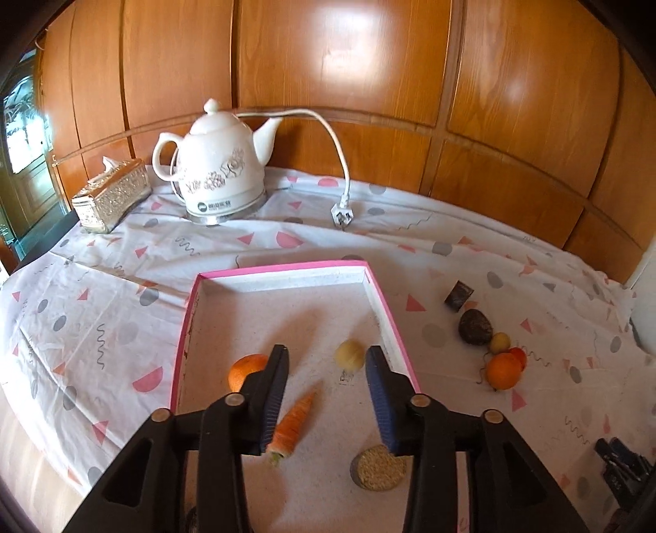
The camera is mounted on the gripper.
**Question:** Depth order question: does the carrot at pixel (293, 422) come after the pale yellow fruit at pixel (349, 356) going away from the camera?
**Answer:** no

**Question:** Looking at this photo, is the round slice at pixel (379, 472) farther from the camera than point (217, 207)?
**Answer:** no

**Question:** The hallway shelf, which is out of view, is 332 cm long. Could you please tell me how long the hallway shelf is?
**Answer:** 332 cm

**Question:** Let me check the distance from point (304, 110) to the round slice at pixel (379, 472).
**Answer:** approx. 471 millimeters

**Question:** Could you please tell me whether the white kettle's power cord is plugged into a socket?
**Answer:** No, its plug is lying loose on the cloth.

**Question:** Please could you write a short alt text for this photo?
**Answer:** A black two-fingered gripper reaches over a pink-rimmed white tray holding a carrot and other food-like items, with a white kettle behind.

**Question:** I'd like to know which is nearer the camera: point (261, 379) or point (264, 340).
**Answer:** point (261, 379)

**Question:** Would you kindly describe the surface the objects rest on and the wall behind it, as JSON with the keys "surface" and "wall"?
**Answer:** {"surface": "white cloth with pink and grey shapes", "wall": "curved brown wood-look panels"}

